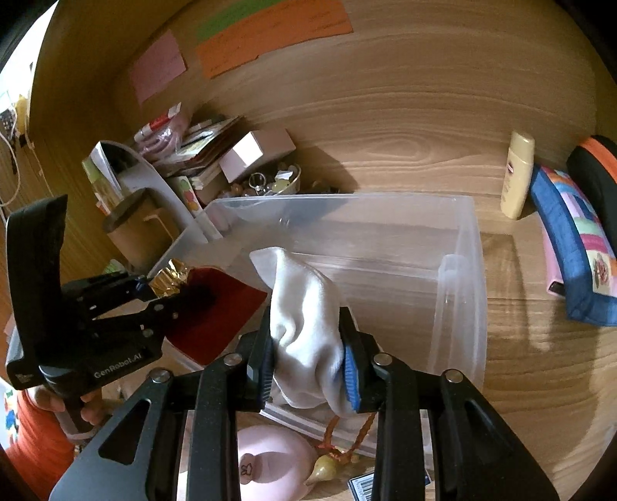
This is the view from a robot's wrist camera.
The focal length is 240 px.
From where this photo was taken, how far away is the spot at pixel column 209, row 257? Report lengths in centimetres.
25.5
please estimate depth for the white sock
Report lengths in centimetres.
9.4
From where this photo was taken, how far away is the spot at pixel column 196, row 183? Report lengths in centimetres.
26.6
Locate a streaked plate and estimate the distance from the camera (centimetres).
Not in the image
